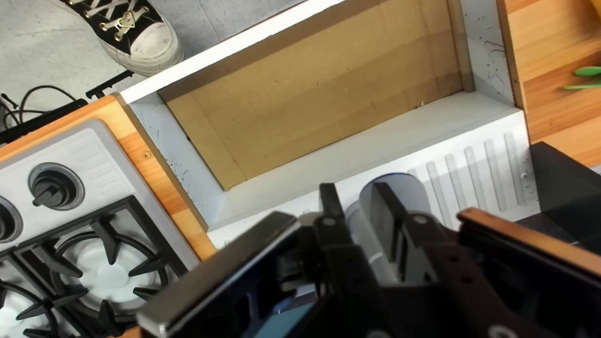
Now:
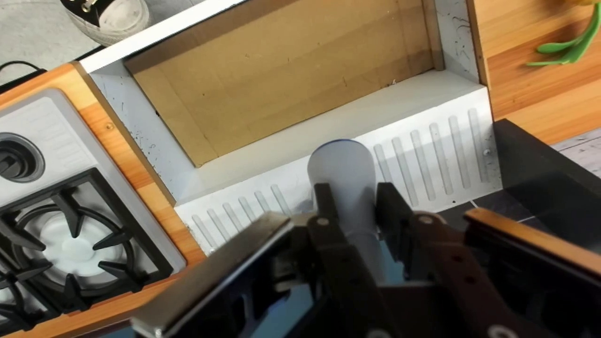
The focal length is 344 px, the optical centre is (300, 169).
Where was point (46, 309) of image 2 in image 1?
[79, 334]
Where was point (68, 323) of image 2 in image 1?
out of view
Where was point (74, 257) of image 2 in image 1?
[110, 284]
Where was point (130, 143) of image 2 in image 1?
[166, 170]
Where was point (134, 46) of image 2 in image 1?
[172, 77]
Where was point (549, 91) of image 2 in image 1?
[587, 113]
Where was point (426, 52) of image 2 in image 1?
[455, 74]
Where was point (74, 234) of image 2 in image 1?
[111, 261]
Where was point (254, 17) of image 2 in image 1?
[284, 44]
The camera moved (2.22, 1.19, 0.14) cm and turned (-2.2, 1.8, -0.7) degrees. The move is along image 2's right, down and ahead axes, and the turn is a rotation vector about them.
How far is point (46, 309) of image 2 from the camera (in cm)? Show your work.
In image 1: (79, 334)
Lens distortion: small
Without the rotation = (79, 334) rotated by (2.2, -1.8, 0.7) degrees = (66, 319)
Shift in x = 66 - 46 = 20 px
Pixels from centre = 66 - 300 = -234 px
Depth = (focal length * move right - pixels from centre * move ahead) / shift = (344 * 2.22 - (-234) * 0.14) / 20 = (763.68 - (-32.76)) / 20 = 796.44 / 20 = 39.8 cm
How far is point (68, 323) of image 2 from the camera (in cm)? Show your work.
In image 1: out of view, so can't triangulate
Depth ~ 41.2 cm
